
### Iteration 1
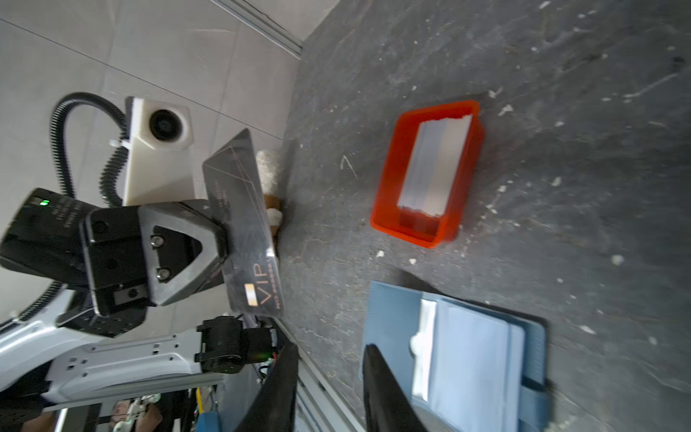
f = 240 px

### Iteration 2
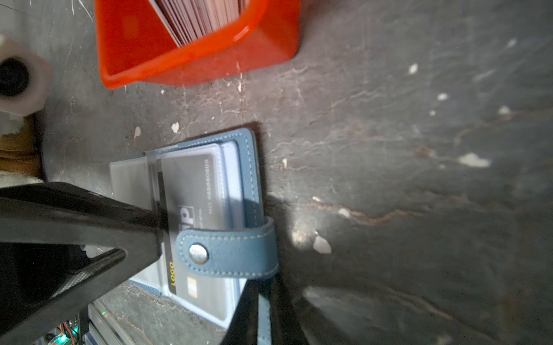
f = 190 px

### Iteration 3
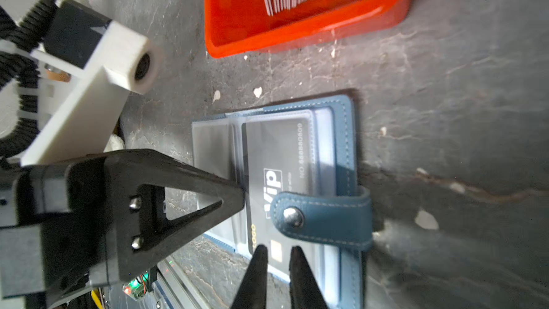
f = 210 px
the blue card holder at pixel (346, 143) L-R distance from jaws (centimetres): 3 to the right
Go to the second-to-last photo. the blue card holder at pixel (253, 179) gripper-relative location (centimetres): 0 to the left / 4 up / 2 forward
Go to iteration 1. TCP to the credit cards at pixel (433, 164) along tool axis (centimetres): 16
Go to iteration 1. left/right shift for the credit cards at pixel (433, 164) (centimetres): 10 to the right
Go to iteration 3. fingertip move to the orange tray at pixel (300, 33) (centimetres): 1 to the right / 8 up / 2 forward
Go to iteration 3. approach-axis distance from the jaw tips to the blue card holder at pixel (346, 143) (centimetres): 2
